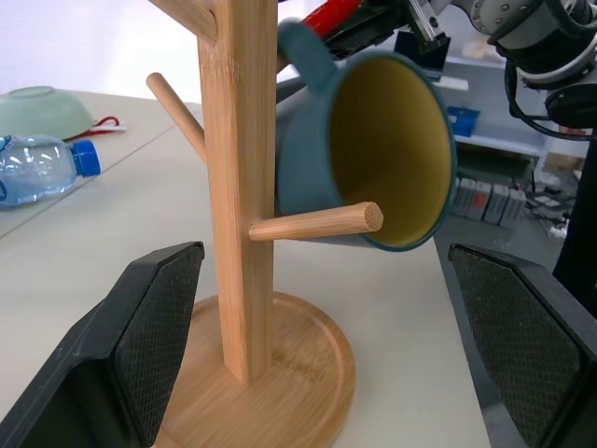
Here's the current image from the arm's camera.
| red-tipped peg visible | no |
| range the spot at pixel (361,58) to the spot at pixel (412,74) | 3 centimeters |
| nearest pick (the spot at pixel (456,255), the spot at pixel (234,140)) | the spot at pixel (456,255) |
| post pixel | (239,188) |
